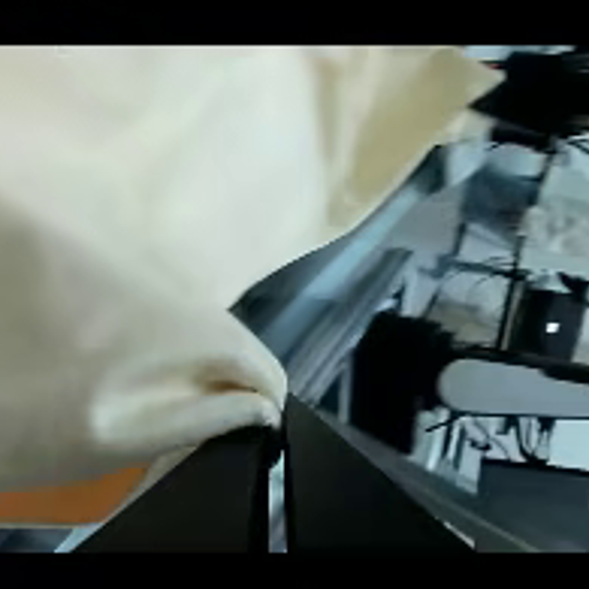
The range from the camera to pixel (x=521, y=336) is 3.135m.
The range from the camera to pixel (x=527, y=360) is 0.680m.
The range from the camera to pixel (x=336, y=366) is 0.686m.
The range from the camera to pixel (x=415, y=451) is 0.755m.
